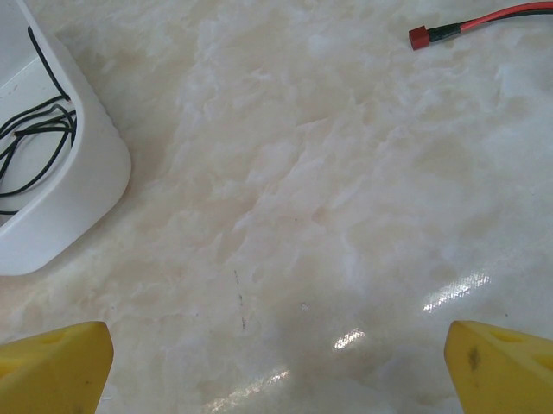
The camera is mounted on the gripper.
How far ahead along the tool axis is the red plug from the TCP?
Approx. 0.187 meters.
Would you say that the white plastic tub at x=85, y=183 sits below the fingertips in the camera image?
No.
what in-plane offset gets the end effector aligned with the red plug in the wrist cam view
Correction is 0.097 meters right and 0.078 meters up.
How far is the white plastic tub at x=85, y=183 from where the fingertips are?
About 0.187 meters from the white plastic tub.
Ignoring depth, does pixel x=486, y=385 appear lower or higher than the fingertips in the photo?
Pixel x=486, y=385 is lower in the photo.
